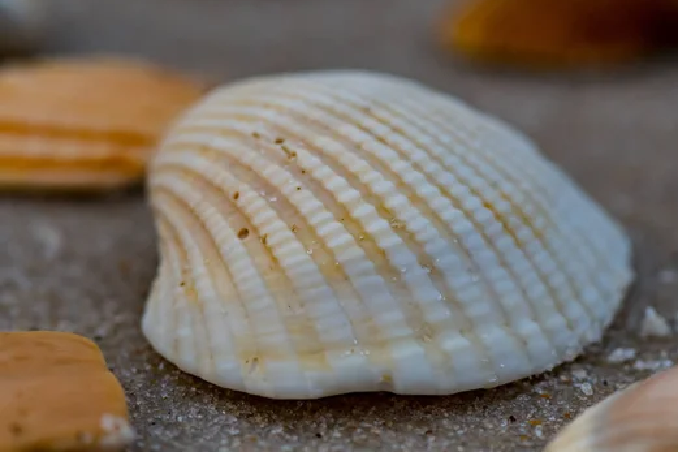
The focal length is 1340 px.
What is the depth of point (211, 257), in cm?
10.3
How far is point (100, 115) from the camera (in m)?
0.136
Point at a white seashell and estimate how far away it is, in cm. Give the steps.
Pixel: (370, 244)
Opposite edges: (155, 216), (631, 271)
Apparent span = √((631 − 155)² + (271 − 216)²) = 479 px
True span ≈ 3.7 cm
Distance = focal length × true span ÷ apparent span = 1340 × 3.7 ÷ 479 = 10.4 cm
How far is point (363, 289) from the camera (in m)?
0.099
